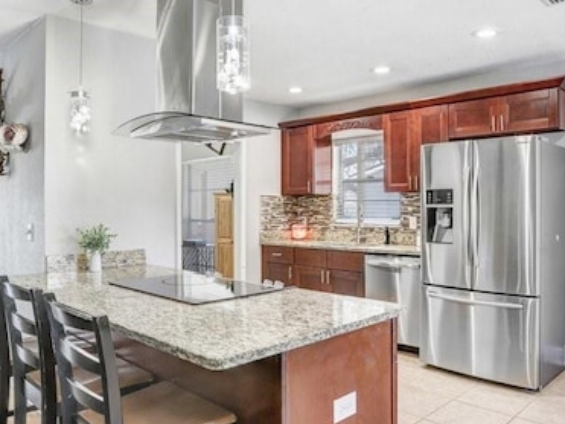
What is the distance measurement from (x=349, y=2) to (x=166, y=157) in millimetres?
1727

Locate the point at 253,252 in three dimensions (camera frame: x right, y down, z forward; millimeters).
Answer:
(-308, 437, 5505)

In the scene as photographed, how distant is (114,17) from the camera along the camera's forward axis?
330 centimetres

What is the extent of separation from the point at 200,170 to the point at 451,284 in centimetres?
525

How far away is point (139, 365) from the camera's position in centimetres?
221

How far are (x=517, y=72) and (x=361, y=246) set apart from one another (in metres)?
2.10

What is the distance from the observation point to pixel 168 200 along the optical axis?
3801mm

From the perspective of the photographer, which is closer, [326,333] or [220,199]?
[326,333]

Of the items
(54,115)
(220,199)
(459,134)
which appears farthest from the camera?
(220,199)

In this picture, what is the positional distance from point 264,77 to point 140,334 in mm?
3521

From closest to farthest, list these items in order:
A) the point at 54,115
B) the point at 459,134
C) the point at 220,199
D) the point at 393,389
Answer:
the point at 393,389
the point at 54,115
the point at 459,134
the point at 220,199

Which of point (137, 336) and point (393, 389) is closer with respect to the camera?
point (137, 336)

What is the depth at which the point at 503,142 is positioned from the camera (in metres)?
3.60

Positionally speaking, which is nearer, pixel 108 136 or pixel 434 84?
pixel 108 136

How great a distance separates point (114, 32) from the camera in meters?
3.54

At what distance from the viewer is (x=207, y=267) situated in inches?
310

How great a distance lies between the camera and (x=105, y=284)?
2.70 meters

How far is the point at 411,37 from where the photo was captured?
3.59 meters

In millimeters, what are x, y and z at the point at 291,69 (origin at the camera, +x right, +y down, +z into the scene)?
(86, -1265, 4444)

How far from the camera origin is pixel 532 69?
4.19 meters

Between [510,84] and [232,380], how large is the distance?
11.3 ft

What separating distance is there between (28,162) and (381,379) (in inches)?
108

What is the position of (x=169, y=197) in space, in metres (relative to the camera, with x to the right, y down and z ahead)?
(-0.84, -0.11, 3.81)
